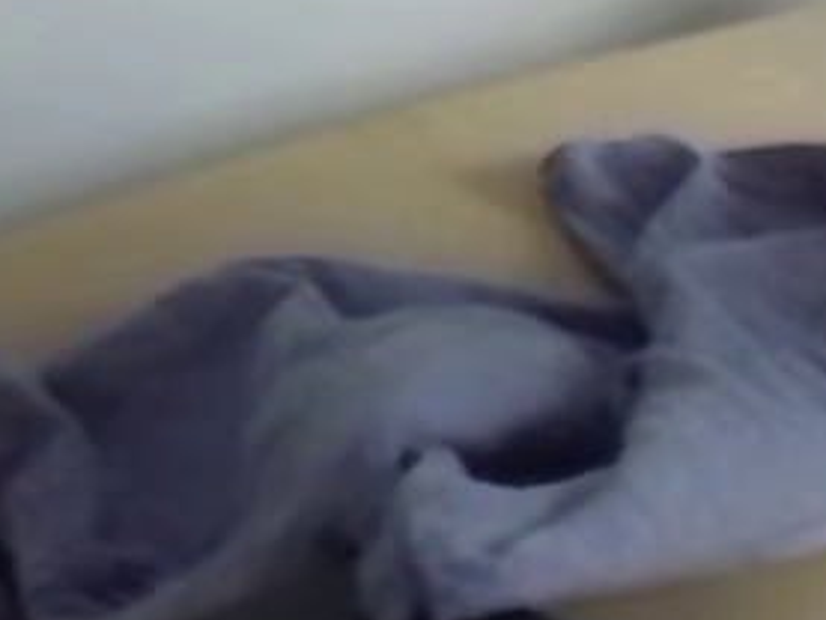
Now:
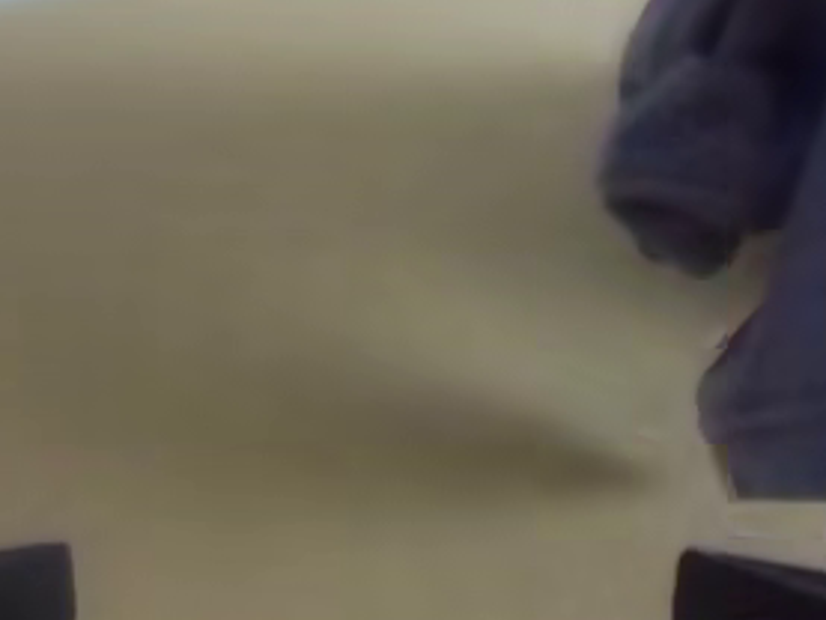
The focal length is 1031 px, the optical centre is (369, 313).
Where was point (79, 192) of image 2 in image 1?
out of view
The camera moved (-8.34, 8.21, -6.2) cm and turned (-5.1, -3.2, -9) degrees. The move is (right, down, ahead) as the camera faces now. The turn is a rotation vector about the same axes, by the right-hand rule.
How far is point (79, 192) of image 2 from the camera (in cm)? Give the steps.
Same point in image 1: out of view, so can't triangulate
Depth by eye: about 37.8 cm
